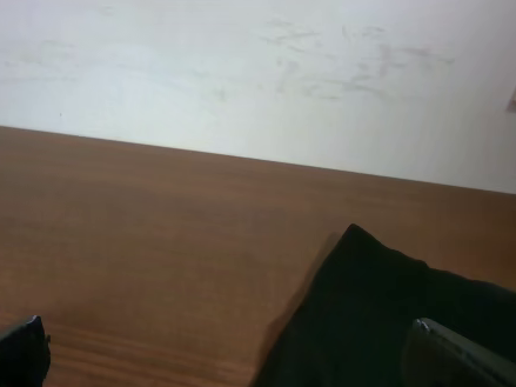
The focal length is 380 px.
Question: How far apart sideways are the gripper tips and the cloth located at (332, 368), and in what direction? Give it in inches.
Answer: 3.0 in to the right

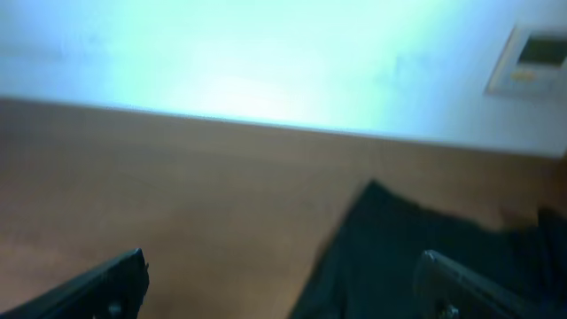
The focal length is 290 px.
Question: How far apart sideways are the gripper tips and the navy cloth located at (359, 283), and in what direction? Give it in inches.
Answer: 3.8 in to the right

